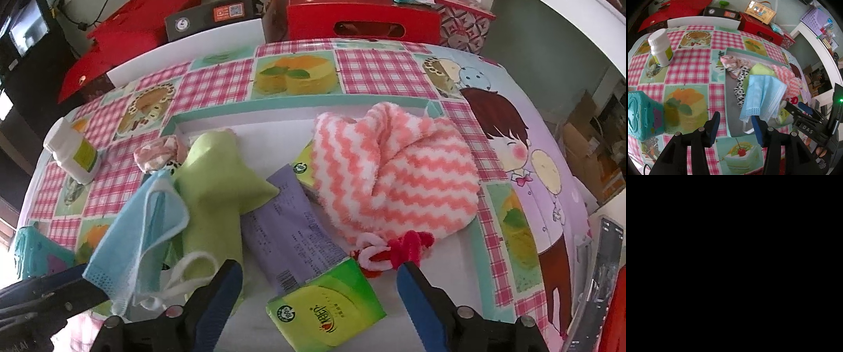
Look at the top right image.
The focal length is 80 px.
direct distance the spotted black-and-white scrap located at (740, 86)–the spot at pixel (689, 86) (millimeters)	117
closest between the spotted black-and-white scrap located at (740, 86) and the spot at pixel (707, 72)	spotted black-and-white scrap located at (740, 86)
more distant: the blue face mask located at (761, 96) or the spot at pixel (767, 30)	spot at pixel (767, 30)
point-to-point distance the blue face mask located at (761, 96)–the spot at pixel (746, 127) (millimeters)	94
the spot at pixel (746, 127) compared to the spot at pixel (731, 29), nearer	spot at pixel (746, 127)
